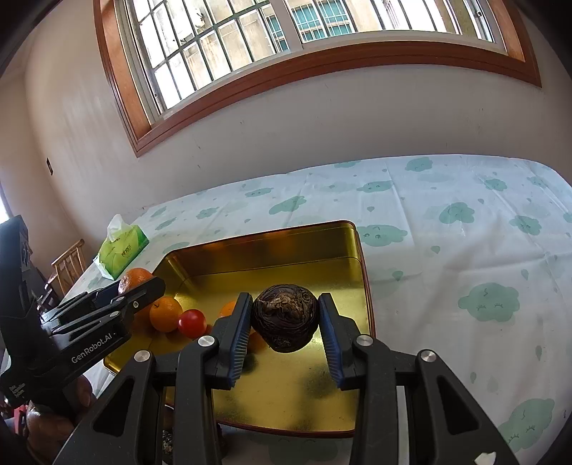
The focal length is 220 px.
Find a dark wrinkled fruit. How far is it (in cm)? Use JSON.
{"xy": [285, 317], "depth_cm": 10.5}
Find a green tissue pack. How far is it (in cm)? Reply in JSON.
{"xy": [124, 243], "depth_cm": 39.7}
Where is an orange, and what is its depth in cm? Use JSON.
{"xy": [165, 309], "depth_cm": 20.8}
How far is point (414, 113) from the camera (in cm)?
41.1
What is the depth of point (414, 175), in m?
0.335
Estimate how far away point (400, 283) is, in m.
0.182
